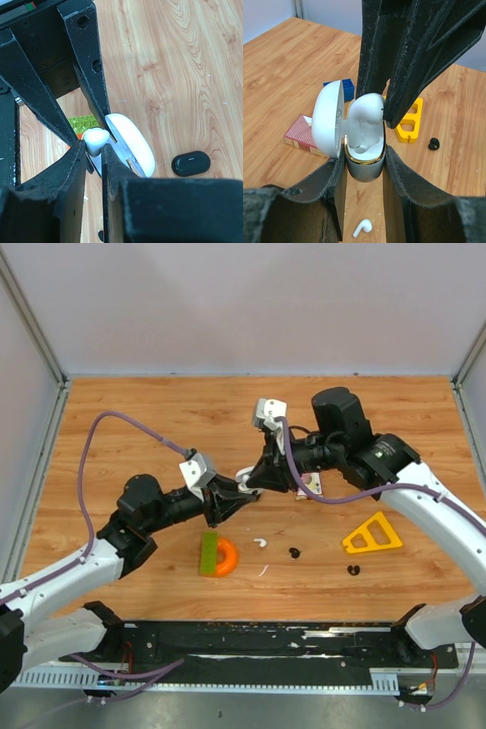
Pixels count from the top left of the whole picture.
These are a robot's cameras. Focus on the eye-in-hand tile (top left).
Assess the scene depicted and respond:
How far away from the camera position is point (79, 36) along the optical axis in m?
0.134

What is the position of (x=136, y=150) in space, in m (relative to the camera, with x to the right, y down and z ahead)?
(0.009, 0.019, 0.147)

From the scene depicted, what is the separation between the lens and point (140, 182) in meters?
0.035

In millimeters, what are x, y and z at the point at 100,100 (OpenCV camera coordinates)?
(-16, -15, 162)

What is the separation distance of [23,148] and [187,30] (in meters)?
0.425

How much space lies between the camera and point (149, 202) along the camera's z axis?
0.108 feet

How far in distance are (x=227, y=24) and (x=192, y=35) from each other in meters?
0.079

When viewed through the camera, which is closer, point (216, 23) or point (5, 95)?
point (5, 95)

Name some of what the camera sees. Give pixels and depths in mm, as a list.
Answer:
- black oval case (190, 163): 392 mm

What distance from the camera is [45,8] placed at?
12.2 centimetres

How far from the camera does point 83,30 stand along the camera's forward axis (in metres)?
0.133

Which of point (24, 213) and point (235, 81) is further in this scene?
point (235, 81)

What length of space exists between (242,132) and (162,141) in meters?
0.148

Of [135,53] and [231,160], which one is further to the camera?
[135,53]

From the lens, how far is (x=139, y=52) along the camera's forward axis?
0.479 metres

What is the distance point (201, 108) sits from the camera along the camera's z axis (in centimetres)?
44.3

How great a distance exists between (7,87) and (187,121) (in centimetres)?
37.7

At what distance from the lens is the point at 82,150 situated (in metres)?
0.126
